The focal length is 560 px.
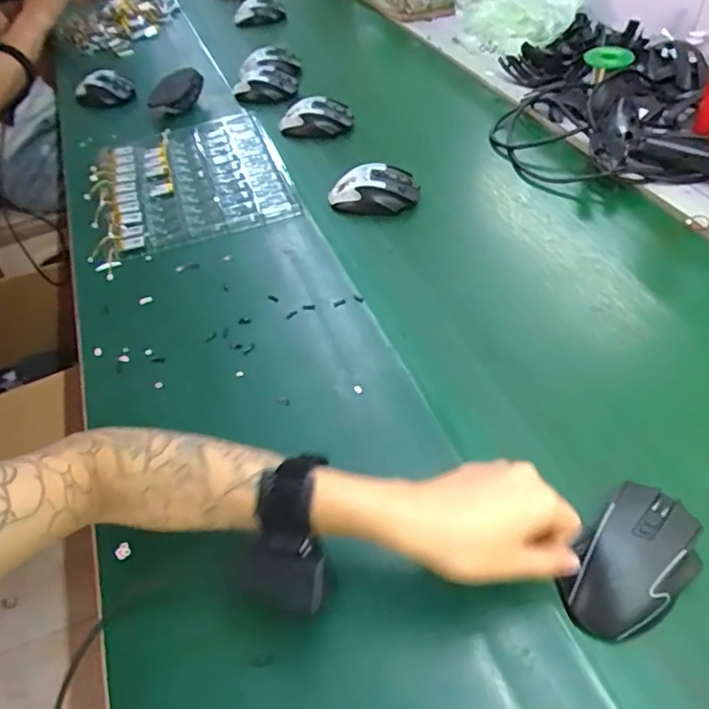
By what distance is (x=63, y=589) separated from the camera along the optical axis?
1188mm

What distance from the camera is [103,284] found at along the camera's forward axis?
2.147 feet

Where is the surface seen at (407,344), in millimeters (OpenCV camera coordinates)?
(58, -11, 624)

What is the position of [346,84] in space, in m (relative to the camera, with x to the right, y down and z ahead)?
(-0.019, -0.605, 1.260)

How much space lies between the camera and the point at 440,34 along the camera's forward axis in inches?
43.17

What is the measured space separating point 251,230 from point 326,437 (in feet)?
1.02

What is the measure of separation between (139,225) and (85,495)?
464mm

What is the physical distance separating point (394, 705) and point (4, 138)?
1.29 meters

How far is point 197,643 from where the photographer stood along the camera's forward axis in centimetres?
38.9

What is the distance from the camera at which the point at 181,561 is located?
42.9cm

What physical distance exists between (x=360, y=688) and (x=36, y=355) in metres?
1.28

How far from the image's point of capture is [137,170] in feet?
2.68

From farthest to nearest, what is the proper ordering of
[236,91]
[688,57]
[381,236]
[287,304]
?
[236,91] > [688,57] > [381,236] > [287,304]

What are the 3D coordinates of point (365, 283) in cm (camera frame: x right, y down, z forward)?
(1.3, -8.5, 67.3)

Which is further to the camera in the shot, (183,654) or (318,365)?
(318,365)

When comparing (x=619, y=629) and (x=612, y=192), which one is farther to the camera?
(x=612, y=192)

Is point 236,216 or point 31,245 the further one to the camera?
point 31,245

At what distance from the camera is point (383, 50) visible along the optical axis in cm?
119.0

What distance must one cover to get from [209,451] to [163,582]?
122 millimetres

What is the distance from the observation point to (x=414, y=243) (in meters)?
0.69

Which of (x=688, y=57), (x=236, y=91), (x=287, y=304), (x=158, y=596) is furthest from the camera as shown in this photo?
(x=236, y=91)

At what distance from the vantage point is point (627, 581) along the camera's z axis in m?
0.37

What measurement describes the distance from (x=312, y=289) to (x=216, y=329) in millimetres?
114
